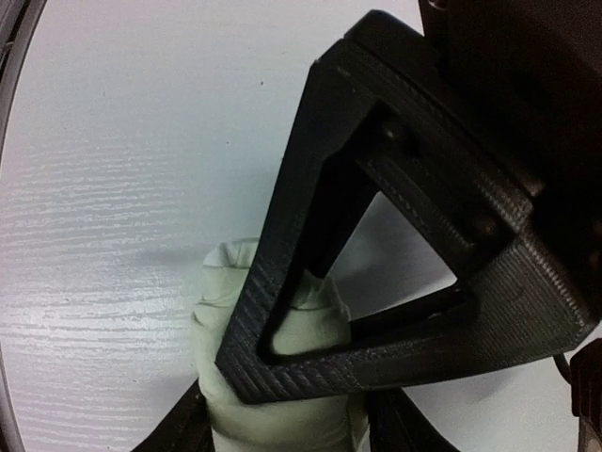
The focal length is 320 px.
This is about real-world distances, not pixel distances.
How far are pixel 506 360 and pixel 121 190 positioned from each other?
4.48 inches

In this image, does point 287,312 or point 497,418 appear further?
point 497,418

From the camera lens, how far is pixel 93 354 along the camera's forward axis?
0.286 ft

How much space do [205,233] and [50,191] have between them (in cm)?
5.9

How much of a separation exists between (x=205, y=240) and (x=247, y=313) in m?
0.037

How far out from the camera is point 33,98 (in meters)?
0.092

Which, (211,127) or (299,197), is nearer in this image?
(299,197)

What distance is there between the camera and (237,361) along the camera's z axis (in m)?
0.076

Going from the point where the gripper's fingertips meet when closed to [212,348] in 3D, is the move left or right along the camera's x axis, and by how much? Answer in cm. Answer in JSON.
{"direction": "left", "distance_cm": 2.2}

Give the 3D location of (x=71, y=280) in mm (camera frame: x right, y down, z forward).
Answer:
(-74, 18, 89)

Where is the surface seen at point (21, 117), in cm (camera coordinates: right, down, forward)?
(-10.6, -4.3, 9.0)

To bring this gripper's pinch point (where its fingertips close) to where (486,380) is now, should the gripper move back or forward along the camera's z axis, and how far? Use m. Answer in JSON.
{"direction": "forward", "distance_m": 0.031}

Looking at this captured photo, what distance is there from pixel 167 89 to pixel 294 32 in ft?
0.199

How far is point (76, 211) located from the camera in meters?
0.093

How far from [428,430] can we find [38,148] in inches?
5.89

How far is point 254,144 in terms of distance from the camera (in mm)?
112

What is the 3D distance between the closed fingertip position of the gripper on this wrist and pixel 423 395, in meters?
0.061

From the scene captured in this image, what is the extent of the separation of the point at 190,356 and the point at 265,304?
43 millimetres

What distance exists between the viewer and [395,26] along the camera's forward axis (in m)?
0.050

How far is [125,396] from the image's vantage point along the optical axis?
0.288 ft

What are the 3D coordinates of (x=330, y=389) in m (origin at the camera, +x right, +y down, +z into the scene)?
(0.008, 0.036, 0.066)

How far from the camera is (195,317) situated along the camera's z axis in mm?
86

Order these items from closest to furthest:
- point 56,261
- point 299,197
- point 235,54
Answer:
point 299,197, point 56,261, point 235,54

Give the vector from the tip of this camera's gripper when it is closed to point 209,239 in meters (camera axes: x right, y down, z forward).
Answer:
(-0.027, -0.048, 0.010)

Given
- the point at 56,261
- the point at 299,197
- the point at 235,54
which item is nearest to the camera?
the point at 299,197

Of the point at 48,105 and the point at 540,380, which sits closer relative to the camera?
the point at 48,105

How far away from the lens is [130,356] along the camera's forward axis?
0.091m
